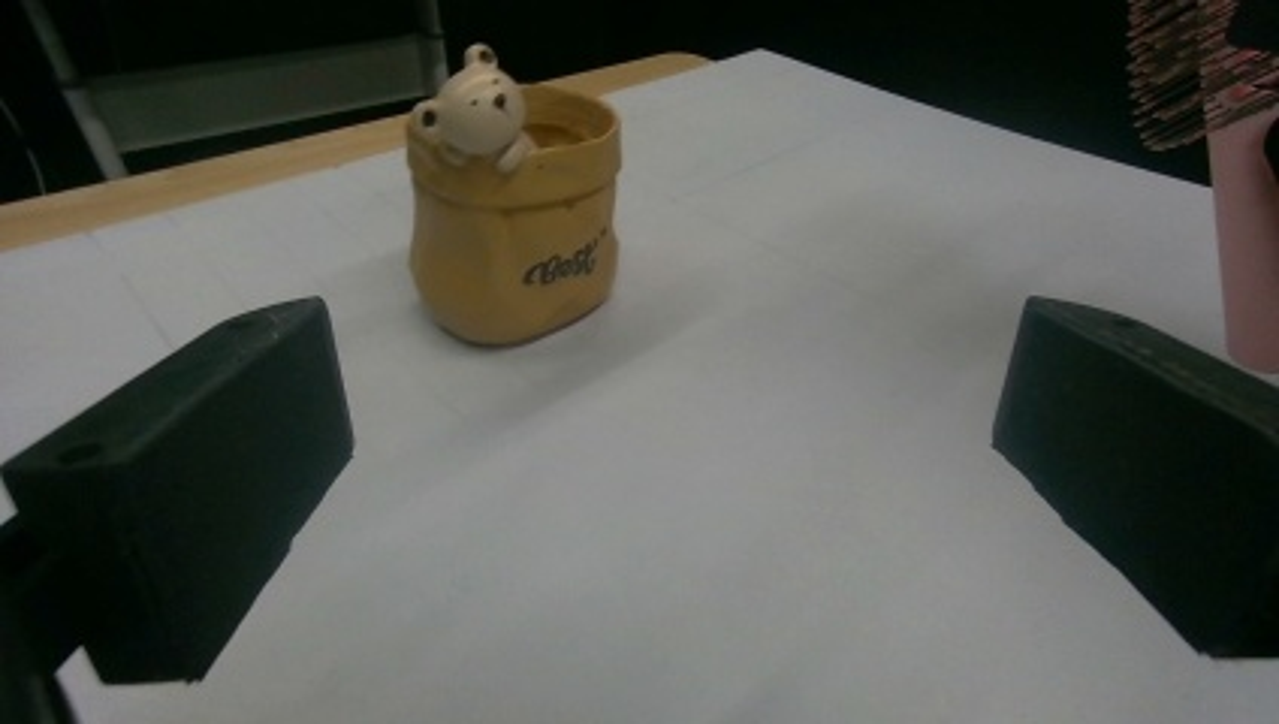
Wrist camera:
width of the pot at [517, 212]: 7.2 centimetres
